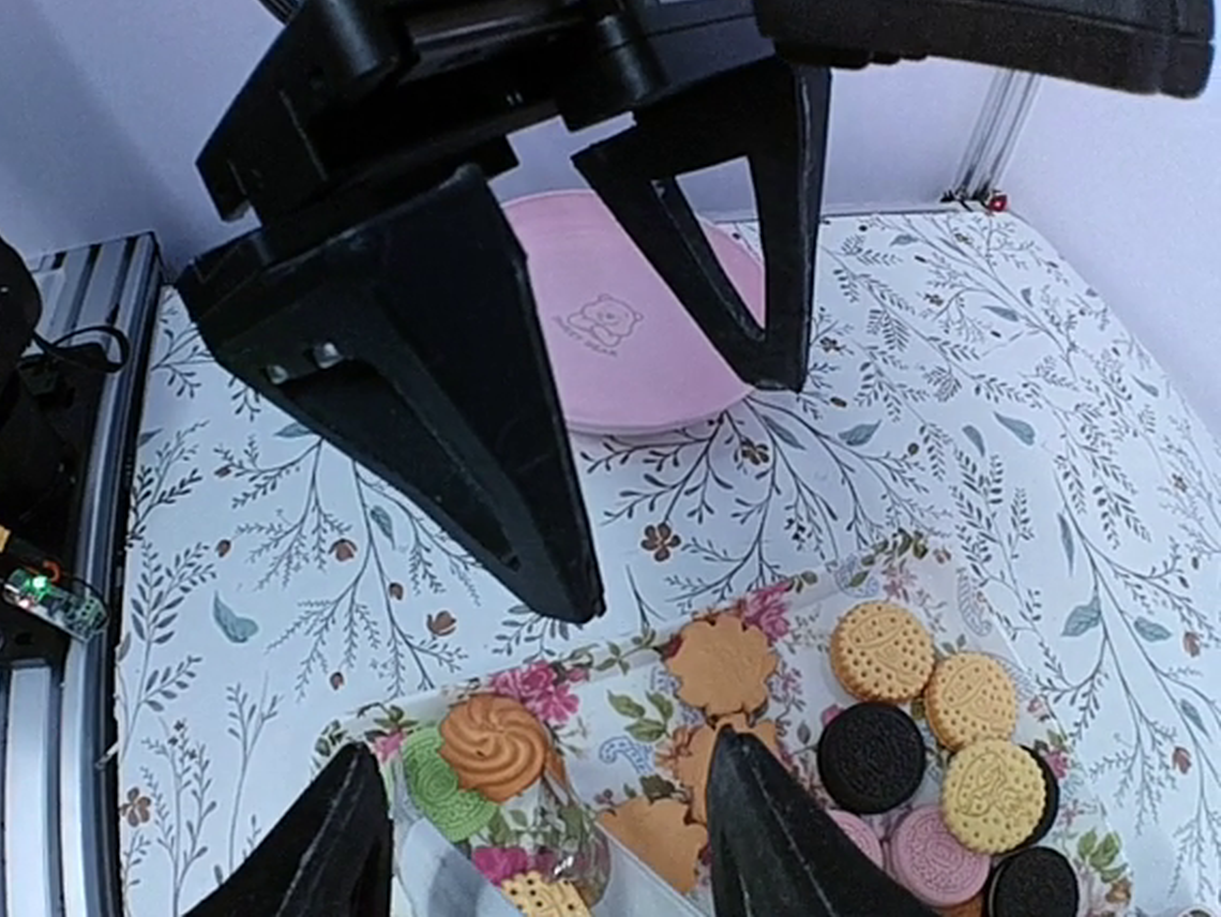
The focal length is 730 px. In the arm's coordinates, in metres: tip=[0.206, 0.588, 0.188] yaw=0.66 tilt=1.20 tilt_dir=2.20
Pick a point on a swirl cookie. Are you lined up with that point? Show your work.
Swirl cookie: pixel (495, 746)
Spot straight below the gripper: (521, 881)
Gap right in the picture: about -0.008 m
Gap up in the picture: about 0.047 m
Picture right, in the arm's axes = (cos(yaw), sin(yaw)) = (cos(0.66), sin(0.66)) = (0.790, 0.613)
Picture up, in the arm's axes = (-sin(yaw), cos(yaw)) = (-0.613, 0.790)
Move = gap right * picture right + gap up * picture up = -0.008 * (0.790, 0.613) + 0.047 * (-0.613, 0.790) = (-0.035, 0.032) m
New position = tip + move = (0.206, 0.588) + (-0.035, 0.032) = (0.171, 0.620) m
Length of the move = sqrt((-0.035)^2 + 0.032^2) = 0.047 m
Lined up (within 0.02 m)? 0.047 >= 0.02, so no
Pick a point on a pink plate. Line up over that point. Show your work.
Pink plate: pixel (637, 369)
Spot straight below the gripper: (521, 881)
Gap right in the picture: about 0.063 m
Gap up in the picture: about 0.251 m
Picture right, in the arm's axes = (cos(yaw), sin(yaw)) = (cos(0.66), sin(0.66)) = (0.790, 0.613)
Picture up, in the arm's axes = (-sin(yaw), cos(yaw)) = (-0.613, 0.790)
Move = gap right * picture right + gap up * picture up = 0.063 * (0.790, 0.613) + 0.251 * (-0.613, 0.790) = (-0.104, 0.237) m
New position = tip + move = (0.206, 0.588) + (-0.104, 0.237) = (0.102, 0.825) m
Length of the move = sqrt((-0.104)^2 + 0.237^2) = 0.259 m
Lined up before moving (within 0.02 m)? 0.259 >= 0.02, so no
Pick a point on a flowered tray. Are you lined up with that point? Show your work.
Flowered tray: pixel (609, 703)
Spot straight below the gripper: (521, 881)
Gap right in the picture: about 0.036 m
Gap up in the picture: about 0.071 m
Picture right, in the arm's axes = (cos(yaw), sin(yaw)) = (cos(0.66), sin(0.66)) = (0.790, 0.613)
Picture up, in the arm's axes = (-sin(yaw), cos(yaw)) = (-0.613, 0.790)
Move = gap right * picture right + gap up * picture up = 0.036 * (0.790, 0.613) + 0.071 * (-0.613, 0.790) = (-0.015, 0.078) m
New position = tip + move = (0.206, 0.588) + (-0.015, 0.078) = (0.191, 0.666) m
Length of the move = sqrt((-0.015)^2 + 0.078^2) = 0.079 m
Lined up (within 0.02 m)? 0.079 >= 0.02, so no
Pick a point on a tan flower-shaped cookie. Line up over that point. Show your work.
Tan flower-shaped cookie: pixel (722, 660)
Spot straight below the gripper: (521, 881)
Gap right in the picture: about 0.080 m
Gap up in the picture: about 0.081 m
Picture right, in the arm's axes = (cos(yaw), sin(yaw)) = (cos(0.66), sin(0.66)) = (0.790, 0.613)
Picture up, in the arm's axes = (-sin(yaw), cos(yaw)) = (-0.613, 0.790)
Move = gap right * picture right + gap up * picture up = 0.080 * (0.790, 0.613) + 0.081 * (-0.613, 0.790) = (0.014, 0.113) m
New position = tip + move = (0.206, 0.588) + (0.014, 0.113) = (0.220, 0.701) m
Length of the move = sqrt(0.014^2 + 0.113^2) = 0.114 m
Lined up before moving (within 0.02 m)? 0.114 >= 0.02, so no
